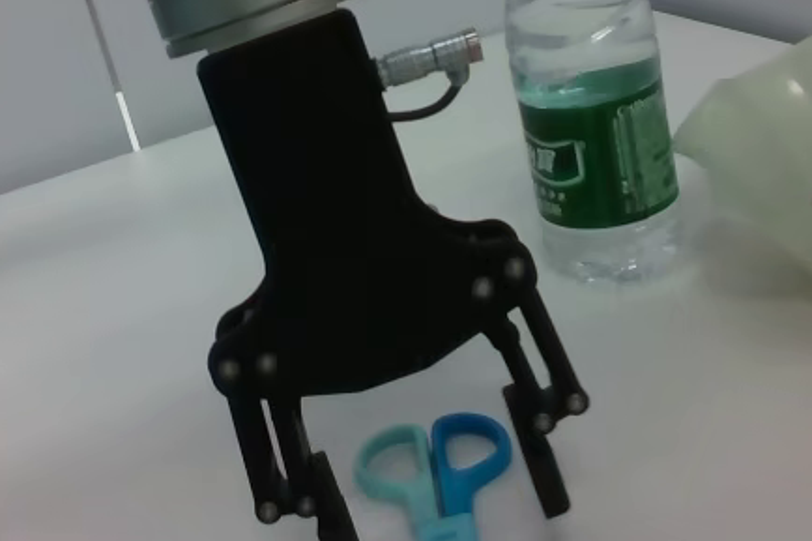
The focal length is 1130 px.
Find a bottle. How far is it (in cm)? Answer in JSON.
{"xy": [584, 60], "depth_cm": 43.7}
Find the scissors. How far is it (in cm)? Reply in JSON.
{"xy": [438, 497], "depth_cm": 36.4}
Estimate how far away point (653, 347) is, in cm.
42.3
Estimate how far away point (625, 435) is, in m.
0.377
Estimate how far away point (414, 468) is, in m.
0.385
